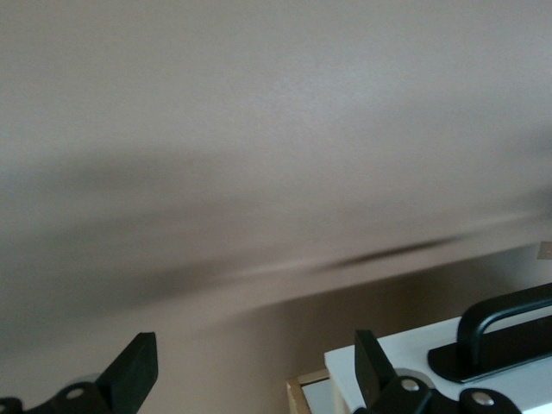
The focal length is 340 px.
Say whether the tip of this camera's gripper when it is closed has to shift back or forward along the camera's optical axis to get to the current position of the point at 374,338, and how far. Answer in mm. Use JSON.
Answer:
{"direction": "back", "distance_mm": 27}

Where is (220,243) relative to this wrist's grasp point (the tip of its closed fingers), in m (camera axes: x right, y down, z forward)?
(-0.042, -0.033, 0.138)

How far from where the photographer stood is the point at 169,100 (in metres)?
0.26

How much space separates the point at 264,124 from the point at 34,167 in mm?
182

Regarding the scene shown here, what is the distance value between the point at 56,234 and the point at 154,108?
5.08 inches

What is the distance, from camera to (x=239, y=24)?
0.26 meters

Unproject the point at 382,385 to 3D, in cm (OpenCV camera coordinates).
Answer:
(3.5, 5.9, 11.2)

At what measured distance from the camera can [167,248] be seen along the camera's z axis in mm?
292

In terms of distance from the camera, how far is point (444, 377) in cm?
19.0

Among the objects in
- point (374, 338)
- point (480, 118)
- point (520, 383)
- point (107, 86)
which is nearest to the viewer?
point (374, 338)

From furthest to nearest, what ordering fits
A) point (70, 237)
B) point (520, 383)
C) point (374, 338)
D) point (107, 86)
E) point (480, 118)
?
point (480, 118)
point (70, 237)
point (107, 86)
point (520, 383)
point (374, 338)

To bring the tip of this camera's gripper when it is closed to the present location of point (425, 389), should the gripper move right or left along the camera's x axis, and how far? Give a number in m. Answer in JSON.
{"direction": "right", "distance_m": 0.055}

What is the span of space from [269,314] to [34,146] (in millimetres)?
246

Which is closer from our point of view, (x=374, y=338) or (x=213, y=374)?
(x=374, y=338)

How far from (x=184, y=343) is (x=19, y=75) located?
0.841 ft

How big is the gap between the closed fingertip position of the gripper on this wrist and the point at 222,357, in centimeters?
19.4

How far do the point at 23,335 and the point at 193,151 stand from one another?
0.699 ft

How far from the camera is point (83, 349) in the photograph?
29.7 centimetres

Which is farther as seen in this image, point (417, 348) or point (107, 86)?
point (107, 86)

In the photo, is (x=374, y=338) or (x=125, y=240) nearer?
(x=374, y=338)

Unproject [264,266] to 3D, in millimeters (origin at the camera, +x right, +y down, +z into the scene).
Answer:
(-14, 53, 318)

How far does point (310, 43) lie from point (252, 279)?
0.705 ft

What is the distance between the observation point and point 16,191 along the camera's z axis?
0.25 meters

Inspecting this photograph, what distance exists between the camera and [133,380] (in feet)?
0.41

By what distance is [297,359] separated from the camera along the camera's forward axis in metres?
0.35

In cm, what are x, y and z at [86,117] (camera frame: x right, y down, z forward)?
(-14.6, -7.1, 25.2)

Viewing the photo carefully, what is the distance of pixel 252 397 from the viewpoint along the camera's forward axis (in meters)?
0.35
